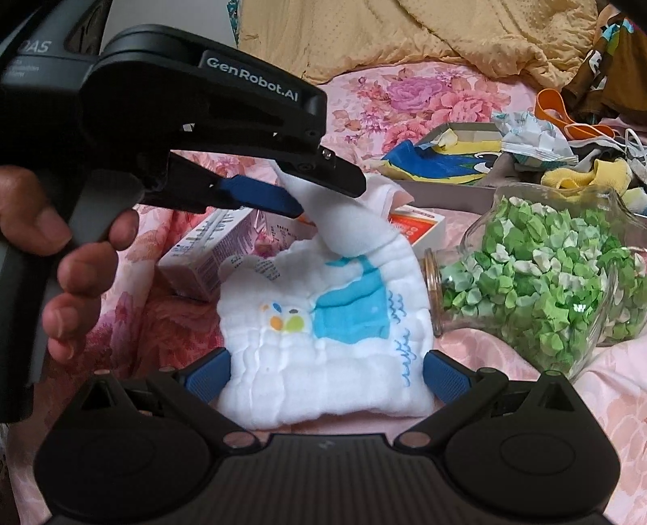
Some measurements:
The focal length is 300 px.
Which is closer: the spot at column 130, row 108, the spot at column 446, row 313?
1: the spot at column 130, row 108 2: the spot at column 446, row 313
1

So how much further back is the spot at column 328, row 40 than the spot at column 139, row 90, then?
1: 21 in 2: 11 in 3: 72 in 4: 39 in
1

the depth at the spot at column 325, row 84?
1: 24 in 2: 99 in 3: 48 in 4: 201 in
1

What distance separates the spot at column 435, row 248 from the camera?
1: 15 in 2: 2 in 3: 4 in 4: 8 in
4

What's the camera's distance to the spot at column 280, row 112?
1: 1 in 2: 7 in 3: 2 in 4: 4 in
4

